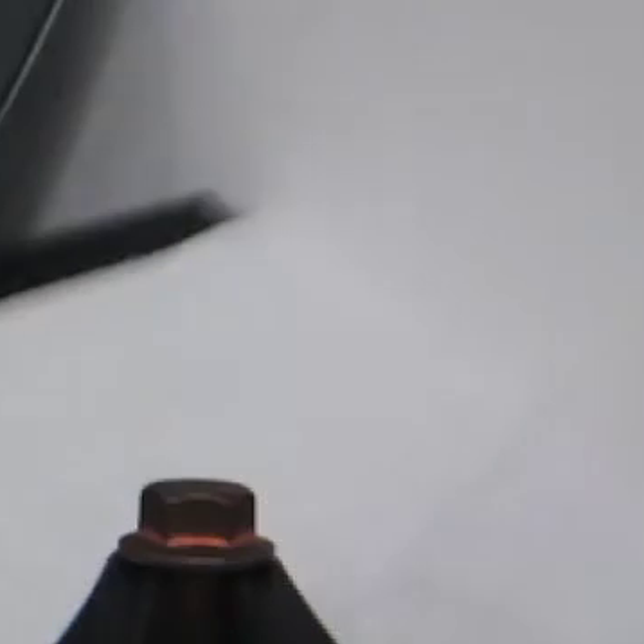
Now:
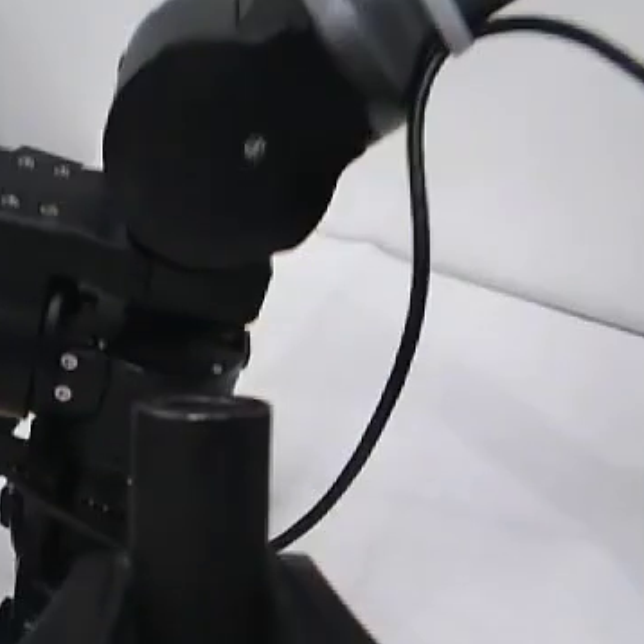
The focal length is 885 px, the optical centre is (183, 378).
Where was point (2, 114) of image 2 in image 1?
[184, 167]
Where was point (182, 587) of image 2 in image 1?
moved
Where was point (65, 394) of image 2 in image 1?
moved
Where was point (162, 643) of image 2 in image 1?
moved
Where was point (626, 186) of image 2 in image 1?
out of view
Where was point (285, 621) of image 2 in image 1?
on the gripper
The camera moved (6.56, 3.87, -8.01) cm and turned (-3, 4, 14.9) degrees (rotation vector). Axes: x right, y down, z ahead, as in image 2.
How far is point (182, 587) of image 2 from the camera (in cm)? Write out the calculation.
In image 1: it moved, so can't triangulate
Depth by eye: about 11.0 cm
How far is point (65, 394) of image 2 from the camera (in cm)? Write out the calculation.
In image 1: it moved, so can't triangulate
Depth by eye: about 25.5 cm
